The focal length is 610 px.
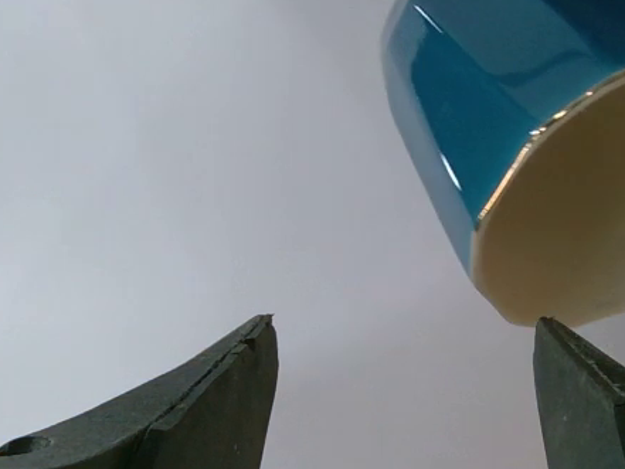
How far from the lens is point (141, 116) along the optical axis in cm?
62.1

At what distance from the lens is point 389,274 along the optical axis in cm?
58.9

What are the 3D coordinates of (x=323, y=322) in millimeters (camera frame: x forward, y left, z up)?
(605, -13, -86)

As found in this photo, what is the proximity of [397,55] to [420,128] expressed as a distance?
2.9 centimetres

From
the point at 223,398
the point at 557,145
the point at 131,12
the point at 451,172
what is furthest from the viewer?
the point at 131,12

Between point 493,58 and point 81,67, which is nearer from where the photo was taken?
point 493,58

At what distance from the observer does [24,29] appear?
0.632 m

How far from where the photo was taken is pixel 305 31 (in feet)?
1.933

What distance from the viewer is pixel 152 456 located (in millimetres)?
78

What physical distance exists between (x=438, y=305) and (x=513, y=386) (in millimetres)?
109

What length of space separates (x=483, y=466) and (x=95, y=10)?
57.7 centimetres

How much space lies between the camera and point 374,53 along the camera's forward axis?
1.898 feet

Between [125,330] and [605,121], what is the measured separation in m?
0.577

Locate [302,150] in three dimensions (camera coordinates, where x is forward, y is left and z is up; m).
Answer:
(0.597, 0.007, 0.079)

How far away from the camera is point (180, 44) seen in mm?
611

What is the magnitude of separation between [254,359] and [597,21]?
0.350ft

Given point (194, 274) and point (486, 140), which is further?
point (194, 274)

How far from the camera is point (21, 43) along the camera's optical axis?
2.078 feet

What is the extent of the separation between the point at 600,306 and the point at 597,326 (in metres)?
0.432

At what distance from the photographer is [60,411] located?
0.651 meters

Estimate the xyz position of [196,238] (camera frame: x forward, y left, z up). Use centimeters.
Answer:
(61.9, 10.9, -0.5)

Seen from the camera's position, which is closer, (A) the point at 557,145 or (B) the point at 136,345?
(A) the point at 557,145

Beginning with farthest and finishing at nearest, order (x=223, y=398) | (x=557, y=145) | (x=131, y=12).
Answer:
(x=131, y=12) > (x=557, y=145) > (x=223, y=398)
